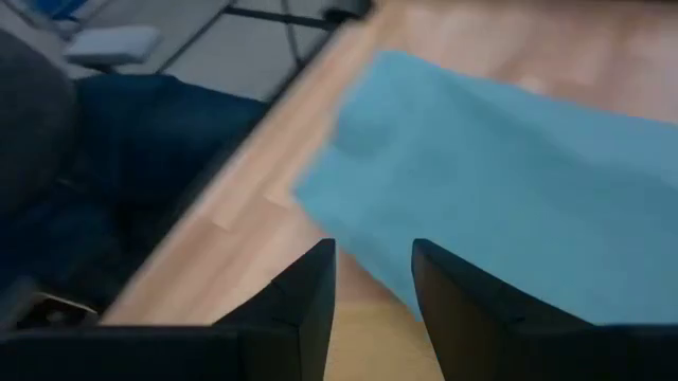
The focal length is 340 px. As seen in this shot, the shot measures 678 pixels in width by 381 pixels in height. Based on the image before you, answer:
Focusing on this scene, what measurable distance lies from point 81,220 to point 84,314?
471 millimetres

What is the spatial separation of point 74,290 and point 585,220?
1.079 ft

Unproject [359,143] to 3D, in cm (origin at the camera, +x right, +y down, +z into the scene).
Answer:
(1.5, -3.9, 26.9)

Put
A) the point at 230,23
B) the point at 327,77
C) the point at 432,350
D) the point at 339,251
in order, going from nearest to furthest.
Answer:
the point at 432,350
the point at 339,251
the point at 327,77
the point at 230,23

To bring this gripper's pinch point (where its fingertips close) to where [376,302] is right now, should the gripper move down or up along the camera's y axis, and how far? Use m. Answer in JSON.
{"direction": "down", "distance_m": 0.045}

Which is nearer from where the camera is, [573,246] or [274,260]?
[573,246]

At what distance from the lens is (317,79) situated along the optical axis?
1.063ft

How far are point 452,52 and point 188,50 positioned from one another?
210.9 centimetres

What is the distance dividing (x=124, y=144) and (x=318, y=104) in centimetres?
48.7

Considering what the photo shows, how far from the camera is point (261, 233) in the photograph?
0.826ft

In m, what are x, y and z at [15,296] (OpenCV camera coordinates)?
(-0.206, 0.066, 0.215)

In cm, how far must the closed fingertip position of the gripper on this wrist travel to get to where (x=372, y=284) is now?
10.4

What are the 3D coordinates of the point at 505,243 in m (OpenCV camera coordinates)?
(0.095, 0.029, 0.196)

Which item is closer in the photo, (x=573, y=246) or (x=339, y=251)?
(x=573, y=246)

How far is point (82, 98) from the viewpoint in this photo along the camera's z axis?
0.628 m

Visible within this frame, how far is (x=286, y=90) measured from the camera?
1.079 feet

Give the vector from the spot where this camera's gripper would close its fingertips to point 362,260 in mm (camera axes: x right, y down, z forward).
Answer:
(3, 24, 107)

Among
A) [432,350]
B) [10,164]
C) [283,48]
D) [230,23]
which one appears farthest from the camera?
[230,23]

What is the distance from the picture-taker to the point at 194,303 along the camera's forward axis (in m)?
0.237

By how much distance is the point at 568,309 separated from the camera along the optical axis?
17.0 cm

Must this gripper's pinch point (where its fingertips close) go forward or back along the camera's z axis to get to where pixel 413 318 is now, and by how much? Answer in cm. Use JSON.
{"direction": "forward", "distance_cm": 7.9}

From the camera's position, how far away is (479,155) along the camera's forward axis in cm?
23.1

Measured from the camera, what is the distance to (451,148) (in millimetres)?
241

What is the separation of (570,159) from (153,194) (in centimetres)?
67.4

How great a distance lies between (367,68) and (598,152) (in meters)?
0.193

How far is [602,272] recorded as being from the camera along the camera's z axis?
17.4cm

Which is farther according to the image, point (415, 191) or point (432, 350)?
point (415, 191)
